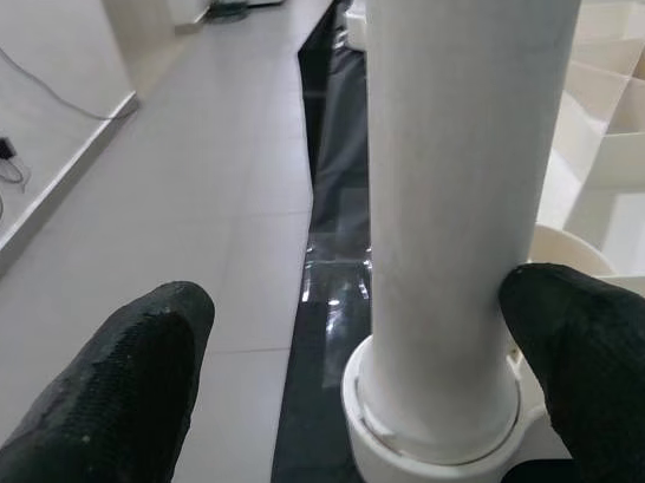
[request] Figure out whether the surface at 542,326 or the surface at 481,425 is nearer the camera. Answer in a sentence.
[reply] It's the surface at 542,326.
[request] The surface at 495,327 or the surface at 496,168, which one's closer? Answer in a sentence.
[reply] The closer one is the surface at 496,168.
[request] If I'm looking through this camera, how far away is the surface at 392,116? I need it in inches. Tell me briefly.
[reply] 3.6 in, roughly.
